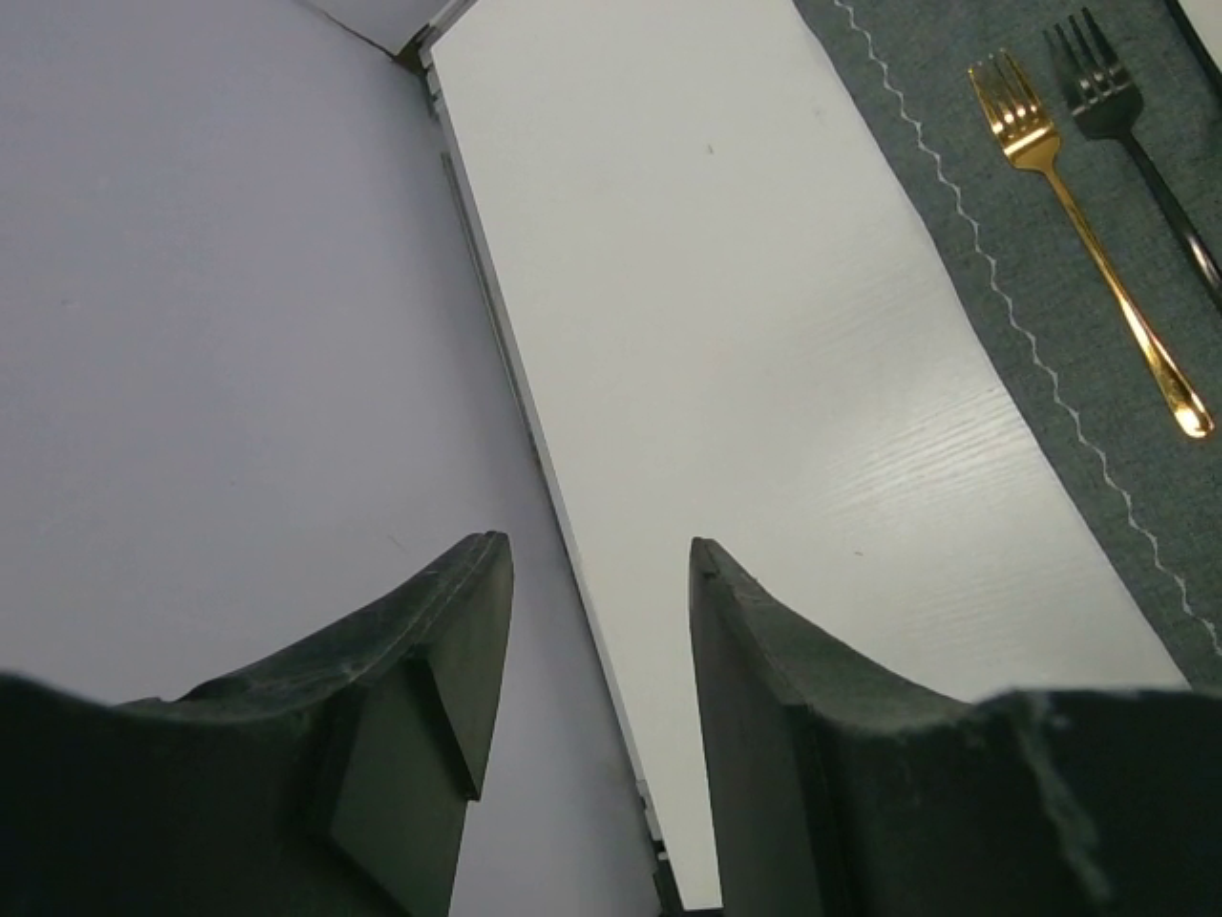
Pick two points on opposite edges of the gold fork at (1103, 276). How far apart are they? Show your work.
Actual span ≈ 21.3 cm
Opposite edges: (988, 62), (1188, 434)
Span in the image = √((1188 − 988)² + (434 − 62)²) = 422 px
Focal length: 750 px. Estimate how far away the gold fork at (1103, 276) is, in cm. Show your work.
Distance from the camera = focal length × actual span ÷ span in the image = 750 × 21.3 ÷ 422 = 37.9 cm
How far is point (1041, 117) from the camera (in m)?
0.373
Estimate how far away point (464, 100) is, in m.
0.615
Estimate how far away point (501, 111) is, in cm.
59.1
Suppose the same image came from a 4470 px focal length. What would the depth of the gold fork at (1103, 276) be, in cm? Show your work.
Distance from the camera = focal length × actual span ÷ span in the image = 4470 × 21.3 ÷ 422 = 225.6 cm
